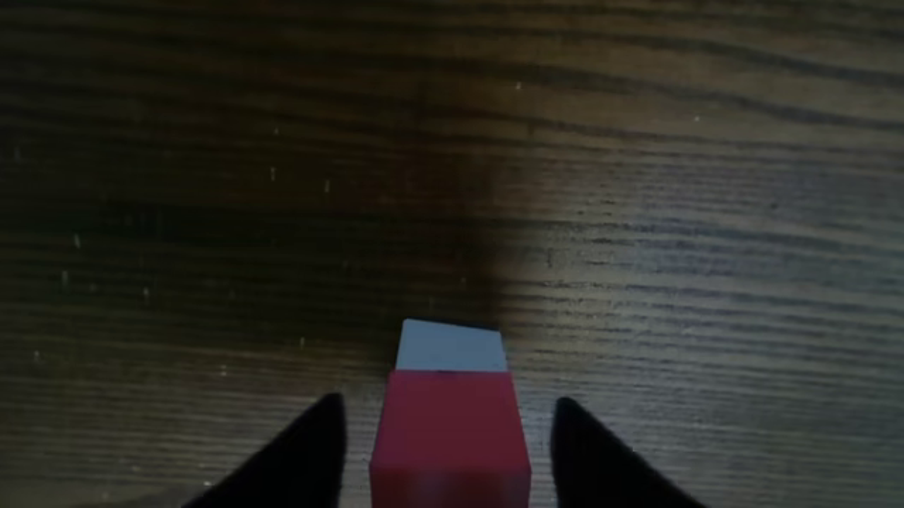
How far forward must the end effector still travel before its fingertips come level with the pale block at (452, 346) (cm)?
around 2.0cm
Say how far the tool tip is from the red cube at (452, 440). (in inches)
around 0.8in
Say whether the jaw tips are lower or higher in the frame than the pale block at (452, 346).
lower
